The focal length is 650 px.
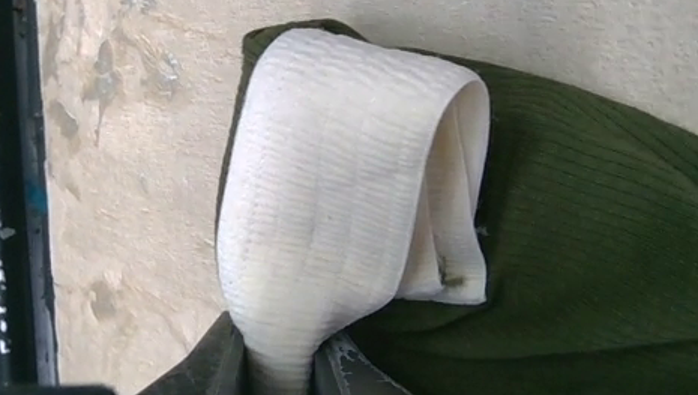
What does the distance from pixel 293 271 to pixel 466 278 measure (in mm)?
33

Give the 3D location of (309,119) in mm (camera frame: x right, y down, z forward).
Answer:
(-7, -13, 109)

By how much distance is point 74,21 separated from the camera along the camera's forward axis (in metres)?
0.18

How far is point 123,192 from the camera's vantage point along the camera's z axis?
7.35 inches

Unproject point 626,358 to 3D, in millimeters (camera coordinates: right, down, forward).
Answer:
(51, 30, 127)

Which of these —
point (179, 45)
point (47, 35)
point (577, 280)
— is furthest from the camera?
point (47, 35)

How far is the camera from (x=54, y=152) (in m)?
0.20

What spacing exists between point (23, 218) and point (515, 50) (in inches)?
6.68

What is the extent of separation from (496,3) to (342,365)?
77mm

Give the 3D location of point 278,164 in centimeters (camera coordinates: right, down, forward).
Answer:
(-1.2, -0.6, 11.2)

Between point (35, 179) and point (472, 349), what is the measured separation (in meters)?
0.15

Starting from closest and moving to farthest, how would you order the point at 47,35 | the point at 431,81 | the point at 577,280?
the point at 431,81
the point at 577,280
the point at 47,35

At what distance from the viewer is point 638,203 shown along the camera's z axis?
0.385 ft

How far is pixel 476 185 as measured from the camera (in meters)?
0.12

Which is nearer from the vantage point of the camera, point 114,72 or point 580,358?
point 580,358

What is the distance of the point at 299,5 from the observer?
0.15 meters

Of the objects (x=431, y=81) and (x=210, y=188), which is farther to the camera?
(x=210, y=188)

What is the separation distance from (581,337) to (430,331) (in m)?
0.03

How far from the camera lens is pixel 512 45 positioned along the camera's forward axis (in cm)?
13.1

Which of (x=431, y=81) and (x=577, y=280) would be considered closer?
(x=431, y=81)

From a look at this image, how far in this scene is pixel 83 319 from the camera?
20.5cm

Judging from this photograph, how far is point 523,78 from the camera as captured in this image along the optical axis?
12.8cm

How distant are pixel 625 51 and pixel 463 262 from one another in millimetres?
49
